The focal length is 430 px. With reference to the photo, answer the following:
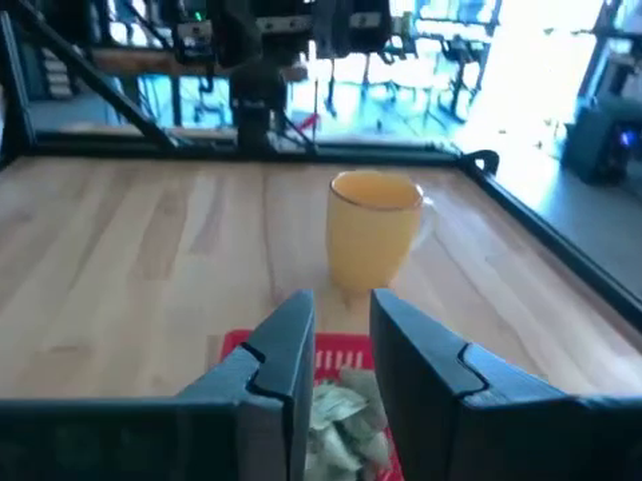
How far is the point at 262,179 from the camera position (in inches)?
26.31

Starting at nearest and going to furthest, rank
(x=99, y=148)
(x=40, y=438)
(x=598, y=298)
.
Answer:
(x=40, y=438) < (x=598, y=298) < (x=99, y=148)

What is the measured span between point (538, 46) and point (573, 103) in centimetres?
65.0

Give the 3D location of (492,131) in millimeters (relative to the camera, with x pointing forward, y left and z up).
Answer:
(4185, -1639, 1042)

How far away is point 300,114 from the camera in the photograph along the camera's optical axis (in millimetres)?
770

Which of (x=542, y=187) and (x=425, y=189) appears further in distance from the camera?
(x=542, y=187)

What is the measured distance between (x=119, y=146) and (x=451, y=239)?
535mm

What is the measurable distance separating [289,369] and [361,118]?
3931 mm

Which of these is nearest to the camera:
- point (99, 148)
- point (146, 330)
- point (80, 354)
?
point (80, 354)

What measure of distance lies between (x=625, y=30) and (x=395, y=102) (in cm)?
203.0

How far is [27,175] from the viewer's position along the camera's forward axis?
608 mm

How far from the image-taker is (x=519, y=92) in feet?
14.404

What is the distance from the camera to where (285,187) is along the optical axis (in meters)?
0.645

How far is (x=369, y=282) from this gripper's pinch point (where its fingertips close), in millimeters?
317

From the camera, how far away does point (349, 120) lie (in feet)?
12.310

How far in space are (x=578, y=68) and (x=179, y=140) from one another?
4578 mm

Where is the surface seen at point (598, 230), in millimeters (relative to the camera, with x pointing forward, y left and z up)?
(2739, -1730, 63)

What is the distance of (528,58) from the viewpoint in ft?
13.868

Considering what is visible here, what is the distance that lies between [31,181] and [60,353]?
370 millimetres

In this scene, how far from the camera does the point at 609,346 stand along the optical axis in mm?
399

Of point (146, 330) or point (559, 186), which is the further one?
point (559, 186)

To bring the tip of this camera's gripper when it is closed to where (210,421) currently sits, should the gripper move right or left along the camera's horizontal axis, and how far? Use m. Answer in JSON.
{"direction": "left", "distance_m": 0.017}

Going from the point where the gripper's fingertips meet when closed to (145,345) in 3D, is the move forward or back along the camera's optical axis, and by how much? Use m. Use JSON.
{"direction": "forward", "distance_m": 0.239}

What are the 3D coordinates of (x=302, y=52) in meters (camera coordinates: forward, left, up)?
(0.398, 0.017, 0.172)

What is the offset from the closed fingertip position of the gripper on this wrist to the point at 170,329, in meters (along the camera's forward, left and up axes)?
(0.257, 0.136, -0.057)

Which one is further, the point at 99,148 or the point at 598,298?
the point at 99,148

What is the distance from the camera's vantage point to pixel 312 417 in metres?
0.241
